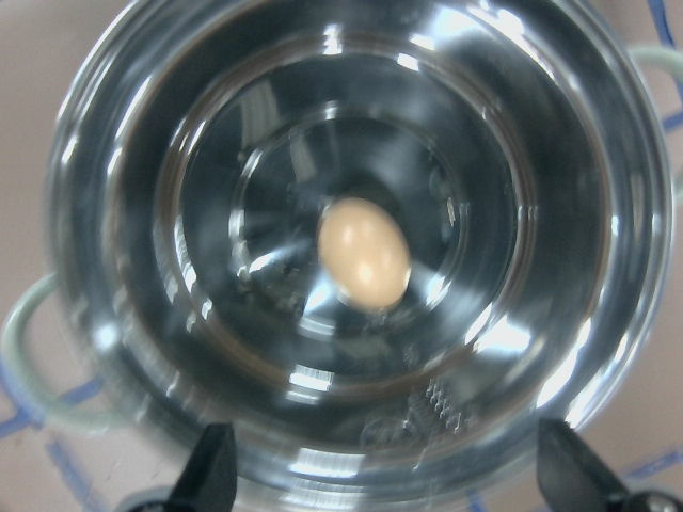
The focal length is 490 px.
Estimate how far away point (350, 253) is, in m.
0.241
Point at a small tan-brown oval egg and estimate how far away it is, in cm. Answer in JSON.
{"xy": [364, 253], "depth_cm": 24.0}
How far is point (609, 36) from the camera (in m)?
0.179
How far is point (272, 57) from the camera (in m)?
0.236
